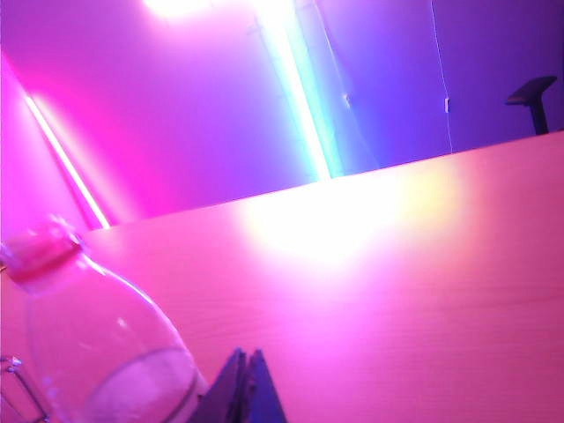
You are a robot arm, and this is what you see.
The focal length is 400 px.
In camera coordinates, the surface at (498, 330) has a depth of 0.34m.
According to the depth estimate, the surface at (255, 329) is 0.45m from the camera.
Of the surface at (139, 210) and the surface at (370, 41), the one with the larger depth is the surface at (139, 210).
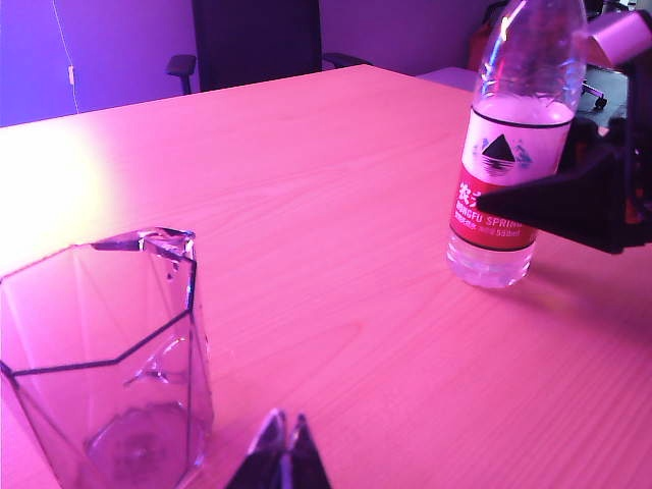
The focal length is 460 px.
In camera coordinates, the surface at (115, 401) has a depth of 0.16m.
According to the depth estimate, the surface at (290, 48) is 1.87m from the camera.
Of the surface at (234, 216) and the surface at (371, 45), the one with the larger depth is the surface at (371, 45).
